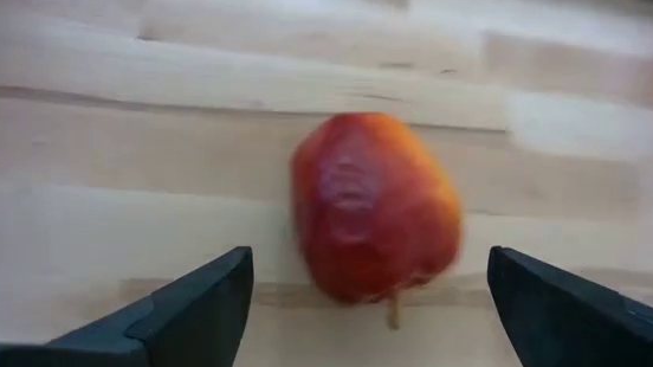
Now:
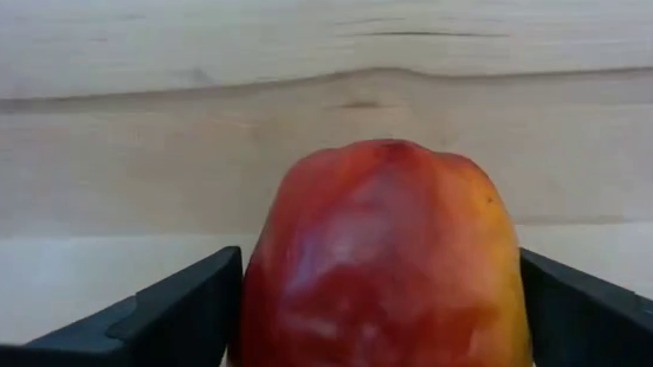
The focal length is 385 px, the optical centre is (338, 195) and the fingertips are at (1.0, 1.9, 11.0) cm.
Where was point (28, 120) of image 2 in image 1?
[143, 116]
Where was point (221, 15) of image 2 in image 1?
[277, 74]
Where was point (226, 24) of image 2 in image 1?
[279, 78]
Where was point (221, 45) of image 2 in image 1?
[275, 89]
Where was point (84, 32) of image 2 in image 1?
[195, 72]
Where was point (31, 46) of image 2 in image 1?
[159, 75]
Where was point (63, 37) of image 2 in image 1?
[181, 73]
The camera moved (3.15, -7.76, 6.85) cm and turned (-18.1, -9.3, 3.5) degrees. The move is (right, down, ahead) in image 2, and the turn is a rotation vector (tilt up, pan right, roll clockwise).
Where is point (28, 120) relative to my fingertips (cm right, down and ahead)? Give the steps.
In image 1: (143, 116)
Lens distortion: small
Corrected for the turn = (143, 116) rotated by (18.1, 9.3, -3.5) degrees = (191, -2)
Disparity in x = 191 - 28 = 163 px
Pixels from centre = 191 - 338 = -147 px
Depth = (focal length · move right - pixels from centre · move ahead) / disparity = (385 · 3.15 - (-147) · 6.85) / 163 = (1212.75 - (-1006.95)) / 163 = 2219.7 / 163 = 13.6 cm
Right of the camera ≈ -11.1 cm
Down from the camera ≈ -2.7 cm
From the fingertips = (right, down, depth) - fingertips = (-11.1, -2.7, 13.6) - (1.0, 1.9, 11.0) = (-12.1, -4.6, 2.6) cm
Between the fingers? no
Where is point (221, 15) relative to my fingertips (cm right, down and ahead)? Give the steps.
In image 1: (277, 74)
Lens distortion: small
Corrected for the turn = (277, 74) rotated by (18.1, 9.3, -3.5) degrees = (323, -74)
Disparity in x = 323 - 221 = 102 px
Pixels from centre = 323 - 338 = -15 px
Depth = (focal length · move right - pixels from centre · move ahead) / disparity = (385 · 3.15 - (-15) · 6.85) / 102 = (1212.75 - (-102.75)) / 102 = 1315.5 / 102 = 12.9 cm
Right of the camera = (x - centre x) · depth / focal length = (221 - 338) · 12.9 / 385 = -3.9 cm
Down from the camera = (y - centre y) · depth / focal length = (15 - 195) · 12.9 / 385 = -6.0 cm
From the fingertips = (right, down, depth) - fingertips = (-3.9, -6.0, 12.9) - (1.0, 1.9, 11.0) = (-4.9, -7.9, 1.9) cm
Between the fingers? no
